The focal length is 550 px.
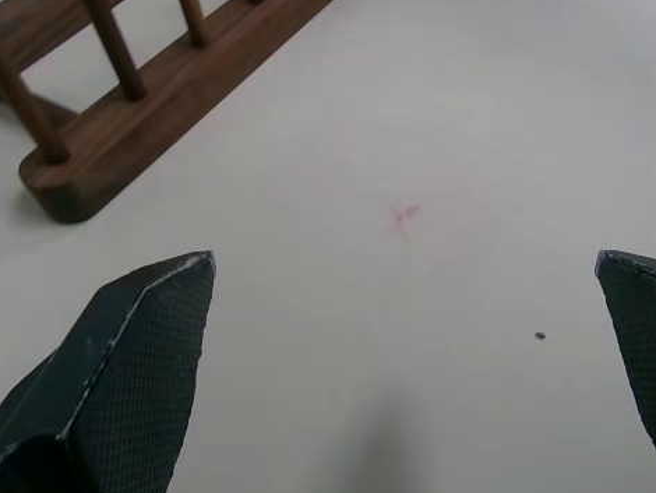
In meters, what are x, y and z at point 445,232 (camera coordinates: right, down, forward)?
(0.039, -0.005, 0.180)

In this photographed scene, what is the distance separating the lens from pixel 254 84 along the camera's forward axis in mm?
238

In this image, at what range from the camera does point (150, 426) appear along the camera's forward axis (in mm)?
75

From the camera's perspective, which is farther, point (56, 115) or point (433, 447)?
point (56, 115)

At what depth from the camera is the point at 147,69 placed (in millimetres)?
225

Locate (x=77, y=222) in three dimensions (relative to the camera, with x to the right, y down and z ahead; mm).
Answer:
(-89, -9, 200)

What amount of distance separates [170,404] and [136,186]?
0.472 ft

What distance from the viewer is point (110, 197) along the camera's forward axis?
205 mm

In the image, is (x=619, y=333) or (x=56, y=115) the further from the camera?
(x=56, y=115)

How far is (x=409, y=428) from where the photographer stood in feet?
0.469

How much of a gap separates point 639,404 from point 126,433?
77 millimetres

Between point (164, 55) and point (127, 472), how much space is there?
0.651ft

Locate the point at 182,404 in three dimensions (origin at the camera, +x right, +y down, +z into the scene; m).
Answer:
(-0.022, 0.024, 0.087)

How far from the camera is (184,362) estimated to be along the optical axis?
89 millimetres

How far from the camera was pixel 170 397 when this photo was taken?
82 millimetres

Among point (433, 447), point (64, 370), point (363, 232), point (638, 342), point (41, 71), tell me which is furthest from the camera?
point (41, 71)

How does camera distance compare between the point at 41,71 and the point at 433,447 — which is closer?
the point at 433,447

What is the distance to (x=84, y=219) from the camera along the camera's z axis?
0.200 meters

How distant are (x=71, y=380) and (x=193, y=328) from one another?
0.031 metres

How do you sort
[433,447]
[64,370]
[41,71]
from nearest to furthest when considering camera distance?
[64,370]
[433,447]
[41,71]

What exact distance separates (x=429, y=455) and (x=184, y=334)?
3.06 inches

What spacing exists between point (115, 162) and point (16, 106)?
0.117ft

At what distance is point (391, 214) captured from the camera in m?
0.187
